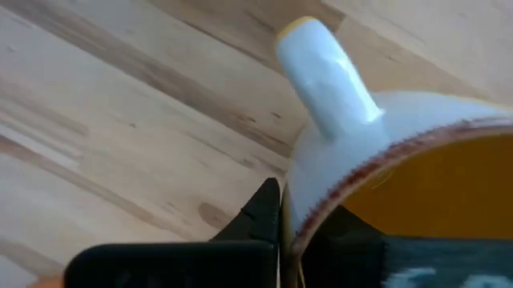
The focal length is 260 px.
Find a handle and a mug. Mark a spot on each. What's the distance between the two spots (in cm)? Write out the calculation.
Handle: at (321, 72), depth ≈ 6.7 cm
Mug: at (403, 153), depth ≈ 5.7 cm
Gap across the image ≈ 2.6 cm
Depth gap = 6.7 − 5.7 = 1.0 cm
Straight-line distance = √(gap across the image² + depth gap²) = √(2.6² + 1.0²) = 2.8 cm
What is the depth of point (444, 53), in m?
0.137
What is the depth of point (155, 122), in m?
0.171
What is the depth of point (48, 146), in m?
0.187
